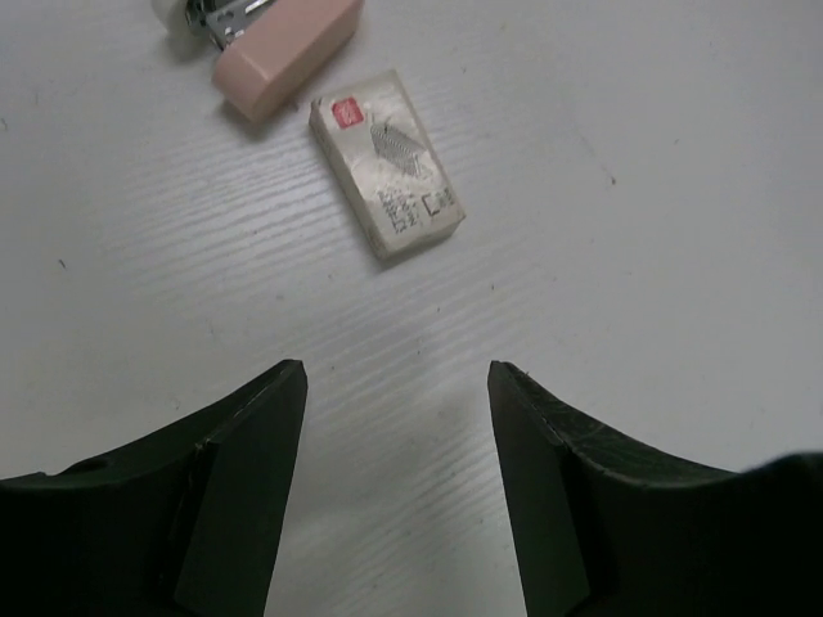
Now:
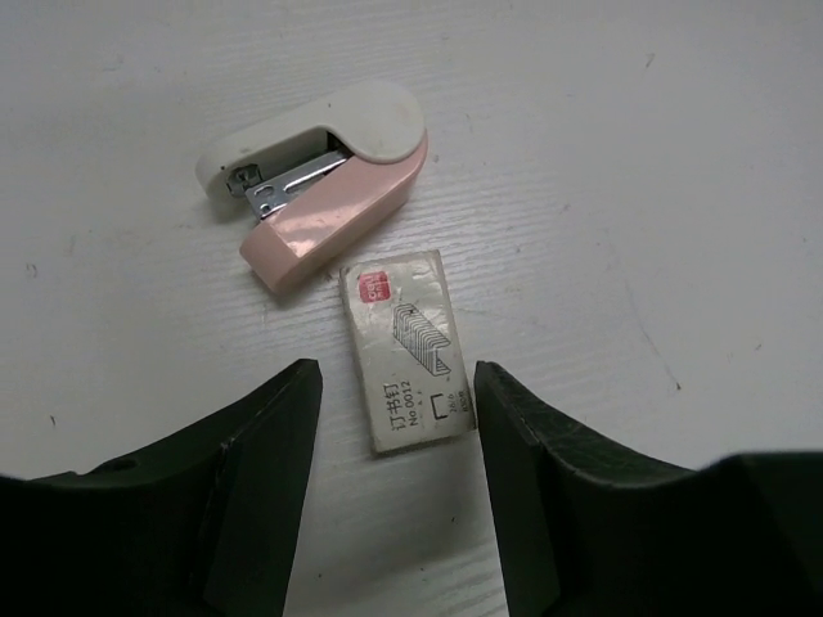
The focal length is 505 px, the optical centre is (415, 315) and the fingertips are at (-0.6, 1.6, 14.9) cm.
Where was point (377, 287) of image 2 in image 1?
[350, 112]
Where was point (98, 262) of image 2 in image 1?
[68, 112]
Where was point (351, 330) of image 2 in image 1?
[330, 154]
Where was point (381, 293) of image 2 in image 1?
[354, 117]
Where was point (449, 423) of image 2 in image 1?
[442, 216]
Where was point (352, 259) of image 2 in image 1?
[317, 89]
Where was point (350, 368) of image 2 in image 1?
[336, 188]
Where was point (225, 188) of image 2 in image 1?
[184, 20]
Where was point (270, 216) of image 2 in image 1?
[235, 41]
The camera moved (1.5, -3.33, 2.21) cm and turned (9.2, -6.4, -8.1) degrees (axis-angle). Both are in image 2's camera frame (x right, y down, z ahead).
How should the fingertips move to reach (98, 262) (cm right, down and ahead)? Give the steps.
In image 1: (68, 112)
Lens distortion: small
Without the rotation = (68, 112) rotated by (-9.2, 6.4, 8.1) degrees = (183, 173)
Shift in y = 173 - 262 = -89 px
Pixels from centre = 173 - 315 = -142 px
Depth = (focal length * move down - pixels from centre * move ahead) / shift = (505 * (-3.33) - (-142) * 2.21) / (-89) = (-1681.65 - (-313.82)) / (-89) = -1367.83 / (-89) = 15.4 cm
Right of the camera = (x - centre x) * depth / focal length = (98 - 415) * 15.4 / 505 = -9.7 cm
Down from the camera = (y - centre y) * depth / focal length = (262 - 315) * 15.4 / 505 = -1.6 cm
Offset = (right, down, depth) - fingertips = (-9.7, -1.6, 15.4) - (-0.6, 1.6, 14.9) = (-9.1, -3.2, 0.5) cm
Between the fingers? no
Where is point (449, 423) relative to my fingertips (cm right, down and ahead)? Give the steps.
In image 1: (442, 216)
Lens distortion: small
Without the rotation = (442, 216) rotated by (-9.2, 6.4, 8.1) degrees = (506, 306)
Shift in y = 306 - 423 = -117 px
Pixels from centre = 306 - 315 = -9 px
Depth = (focal length * move down - pixels from centre * move ahead) / shift = (505 * (-3.33) - (-9) * 2.21) / (-117) = (-1681.65 - (-19.89)) / (-117) = -1661.76 / (-117) = 14.2 cm
Right of the camera = (x - centre x) * depth / focal length = (449 - 415) * 14.2 / 505 = 1.0 cm
Down from the camera = (y - centre y) * depth / focal length = (423 - 315) * 14.2 / 505 = 3.0 cm
Offset = (right, down, depth) - fingertips = (1.0, 3.0, 14.2) - (-0.6, 1.6, 14.9) = (1.6, 1.4, -0.7) cm
Between the fingers? yes
